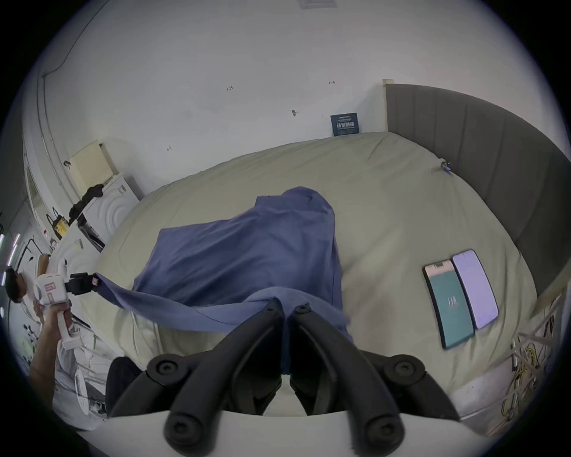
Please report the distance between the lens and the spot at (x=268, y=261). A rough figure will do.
Roughly 35 cm.

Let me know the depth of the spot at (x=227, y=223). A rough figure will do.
Roughly 49 cm.

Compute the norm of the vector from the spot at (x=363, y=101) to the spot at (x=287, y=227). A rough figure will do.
Roughly 101 cm.

